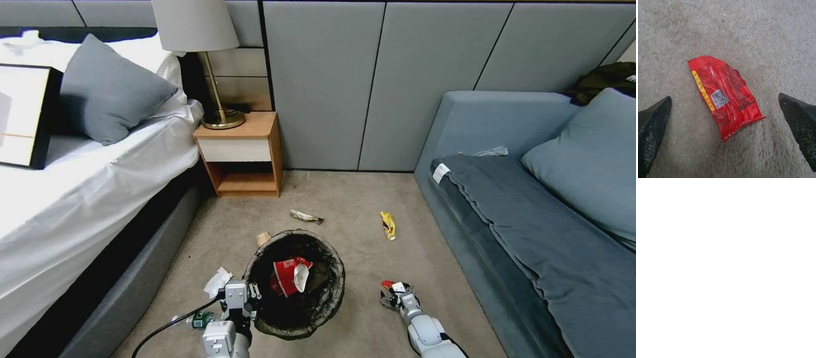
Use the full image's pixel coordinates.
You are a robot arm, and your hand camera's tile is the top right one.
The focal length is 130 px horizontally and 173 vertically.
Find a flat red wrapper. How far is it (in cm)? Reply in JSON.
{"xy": [725, 97], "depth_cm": 13.9}
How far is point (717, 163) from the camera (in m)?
0.127
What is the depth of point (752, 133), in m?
0.144
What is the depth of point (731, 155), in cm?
13.3
